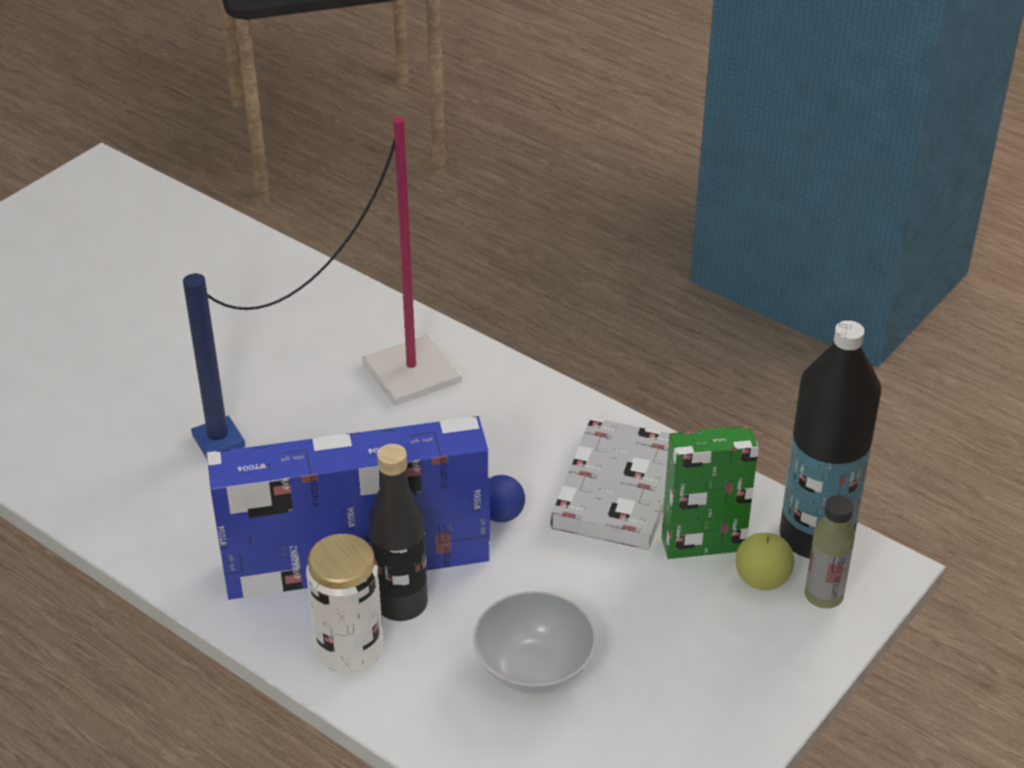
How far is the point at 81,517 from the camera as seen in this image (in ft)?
6.84

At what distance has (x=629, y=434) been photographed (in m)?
2.16

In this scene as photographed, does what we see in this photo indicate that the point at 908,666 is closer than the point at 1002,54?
Yes

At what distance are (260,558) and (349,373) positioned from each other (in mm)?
395

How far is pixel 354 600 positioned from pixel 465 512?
0.650 feet

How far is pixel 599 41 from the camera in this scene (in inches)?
163.91

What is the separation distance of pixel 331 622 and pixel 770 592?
507 mm

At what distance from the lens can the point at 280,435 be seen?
2.19 metres

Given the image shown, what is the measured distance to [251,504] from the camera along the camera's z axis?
1896 millimetres

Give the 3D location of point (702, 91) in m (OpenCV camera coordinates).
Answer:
(0.435, -0.668, 3.996)

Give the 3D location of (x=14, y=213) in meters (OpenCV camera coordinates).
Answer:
(-0.724, -0.248, 2.549)

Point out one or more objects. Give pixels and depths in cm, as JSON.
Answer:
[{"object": "box", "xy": [708, 491], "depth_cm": 196.7}, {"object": "bottle", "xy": [830, 436], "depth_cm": 190.5}]

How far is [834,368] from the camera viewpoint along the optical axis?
187.2cm

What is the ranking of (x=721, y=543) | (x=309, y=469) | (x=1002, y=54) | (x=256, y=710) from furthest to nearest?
1. (x=1002, y=54)
2. (x=256, y=710)
3. (x=721, y=543)
4. (x=309, y=469)

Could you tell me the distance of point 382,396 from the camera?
2248mm

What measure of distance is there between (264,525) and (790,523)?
1.975 ft

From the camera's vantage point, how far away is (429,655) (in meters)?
1.93

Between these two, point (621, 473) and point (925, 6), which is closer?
point (621, 473)
